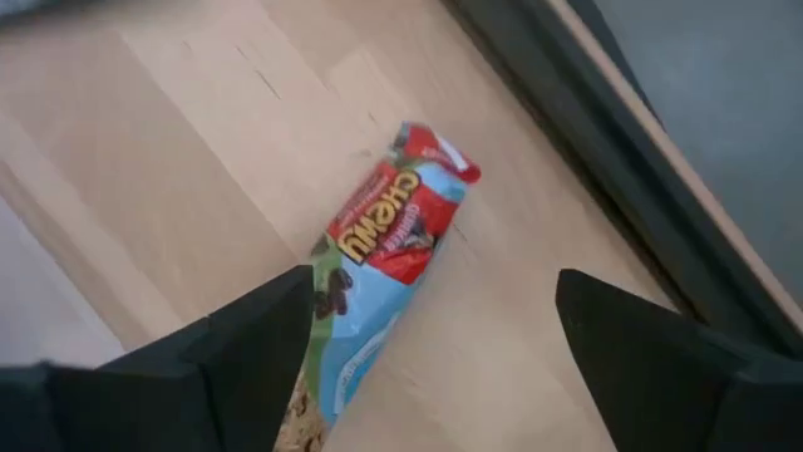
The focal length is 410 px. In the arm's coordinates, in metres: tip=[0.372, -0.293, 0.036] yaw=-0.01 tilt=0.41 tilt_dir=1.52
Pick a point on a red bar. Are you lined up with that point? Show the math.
Red bar: at (392, 236)
Where the gripper would land: (428, 279)
Offset right in the picture ≈ -0.012 m
Offset up in the picture ≈ 0.015 m
Picture right, in the arm's axes = (cos(yaw), sin(yaw)) = (cos(-0.01), sin(-0.01)) = (1.000, -0.010)
Picture up, in the arm's axes = (-sin(yaw), cos(yaw)) = (0.010, 1.000)
Move = offset right × picture right + offset up × picture up = -0.012 × (1.000, -0.010) + 0.015 × (0.010, 1.000) = (-0.012, 0.015) m
New position = tip + move = (0.372, -0.293) + (-0.012, 0.015) = (0.360, -0.278) m
Length of the move = √((-0.012)² + 0.015²) = 0.019 m
Lined up (within 0.02 m)? 0.019 < 0.02, so yes
